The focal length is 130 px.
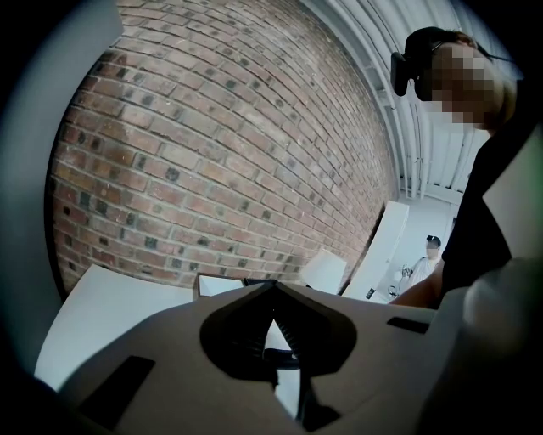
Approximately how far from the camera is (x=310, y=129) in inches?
20.18

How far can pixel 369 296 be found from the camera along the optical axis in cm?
110.3

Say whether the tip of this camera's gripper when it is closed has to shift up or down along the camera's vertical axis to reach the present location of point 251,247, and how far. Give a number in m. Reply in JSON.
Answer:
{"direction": "down", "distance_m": 0.076}

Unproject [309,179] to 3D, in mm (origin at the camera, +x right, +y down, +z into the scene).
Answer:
(186, -187, 595)

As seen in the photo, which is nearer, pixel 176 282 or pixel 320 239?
pixel 176 282

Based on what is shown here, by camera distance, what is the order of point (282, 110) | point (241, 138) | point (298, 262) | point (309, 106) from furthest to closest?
point (298, 262) > point (309, 106) > point (282, 110) > point (241, 138)

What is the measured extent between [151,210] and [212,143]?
28.8cm

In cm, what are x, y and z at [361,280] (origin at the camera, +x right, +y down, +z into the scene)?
(105.0, 73.4, 122.9)

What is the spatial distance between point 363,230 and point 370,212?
7.99 inches

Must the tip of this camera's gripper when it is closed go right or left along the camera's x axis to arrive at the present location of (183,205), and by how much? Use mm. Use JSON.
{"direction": "left", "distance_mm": 290}

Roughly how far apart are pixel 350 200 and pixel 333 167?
0.34m

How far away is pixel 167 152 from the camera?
0.29 m

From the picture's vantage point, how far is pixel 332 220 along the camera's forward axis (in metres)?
0.80

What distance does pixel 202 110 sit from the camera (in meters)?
0.30

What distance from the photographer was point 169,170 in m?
0.31

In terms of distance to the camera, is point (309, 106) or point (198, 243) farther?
point (309, 106)

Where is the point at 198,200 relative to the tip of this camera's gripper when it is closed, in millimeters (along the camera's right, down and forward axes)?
(-245, -110, 278)

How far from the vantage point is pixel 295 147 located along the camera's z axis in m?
0.50

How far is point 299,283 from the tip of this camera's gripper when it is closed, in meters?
0.85

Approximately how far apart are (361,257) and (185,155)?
6.332ft

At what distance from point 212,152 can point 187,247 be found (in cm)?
33.9

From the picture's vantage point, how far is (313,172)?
0.59 metres

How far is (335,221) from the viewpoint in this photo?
0.82 m

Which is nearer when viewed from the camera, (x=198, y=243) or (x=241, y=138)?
(x=241, y=138)

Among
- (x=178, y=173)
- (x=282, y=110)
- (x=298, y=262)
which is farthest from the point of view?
(x=298, y=262)

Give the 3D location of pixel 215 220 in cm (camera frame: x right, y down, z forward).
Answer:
(-19.6, 0.9, 43.5)

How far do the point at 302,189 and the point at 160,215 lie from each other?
578 millimetres
